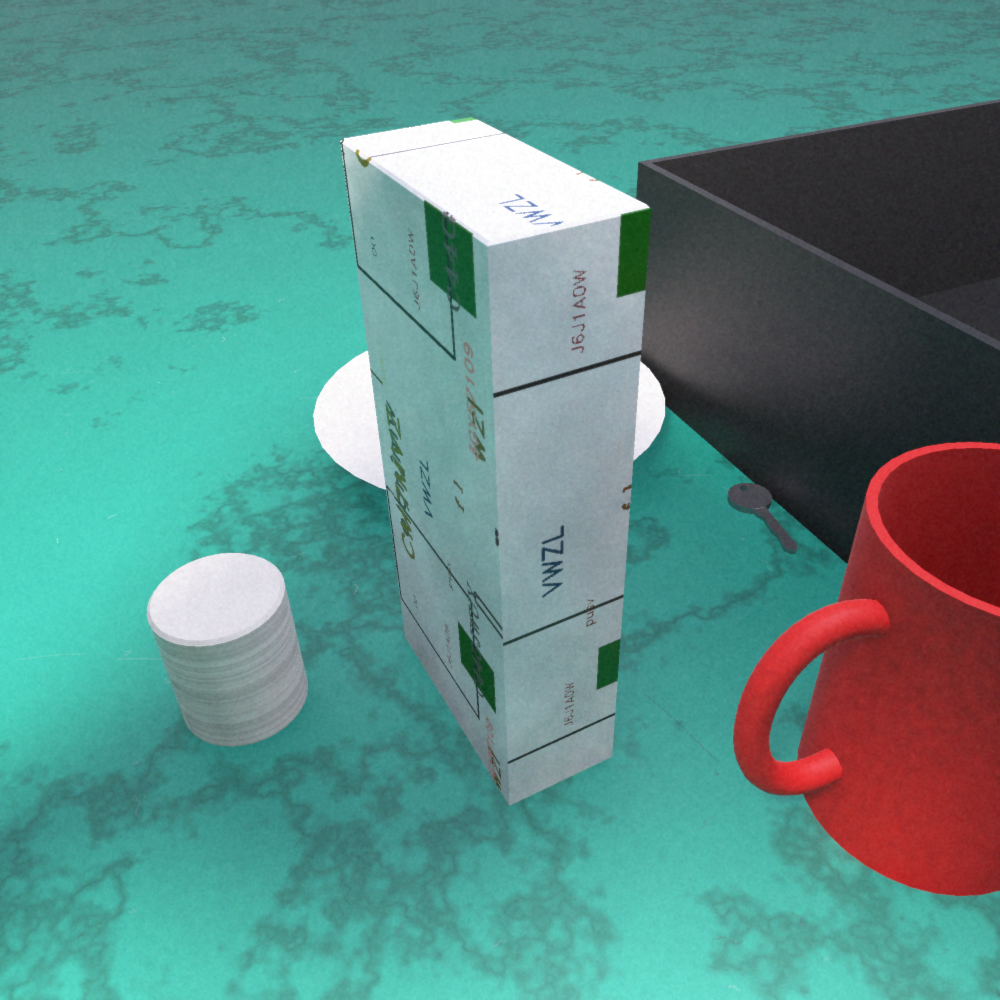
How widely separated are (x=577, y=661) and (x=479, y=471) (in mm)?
78

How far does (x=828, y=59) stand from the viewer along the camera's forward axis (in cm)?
115.8

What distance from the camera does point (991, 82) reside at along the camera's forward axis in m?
1.041

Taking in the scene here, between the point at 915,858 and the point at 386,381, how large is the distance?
0.212 metres

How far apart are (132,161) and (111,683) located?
712 millimetres

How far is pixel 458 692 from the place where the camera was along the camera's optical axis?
1.030 ft

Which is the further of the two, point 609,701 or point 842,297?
point 842,297

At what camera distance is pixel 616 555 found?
0.257 metres

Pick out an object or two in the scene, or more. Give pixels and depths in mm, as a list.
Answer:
- box [504, 427]: 212 mm
- cylinder [229, 647]: 294 mm

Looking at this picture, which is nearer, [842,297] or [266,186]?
[842,297]

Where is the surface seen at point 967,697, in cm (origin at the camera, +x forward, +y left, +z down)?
(22.6, -11.7, 4.9)

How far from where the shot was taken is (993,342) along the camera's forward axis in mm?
296

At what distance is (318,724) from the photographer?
330 millimetres

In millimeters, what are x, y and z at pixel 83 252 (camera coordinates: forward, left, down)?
(705, 324, -193)

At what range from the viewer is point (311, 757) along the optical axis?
12.54 inches

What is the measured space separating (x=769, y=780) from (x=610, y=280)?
152mm

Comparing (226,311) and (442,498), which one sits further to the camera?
(226,311)

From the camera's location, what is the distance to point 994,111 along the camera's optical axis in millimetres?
530
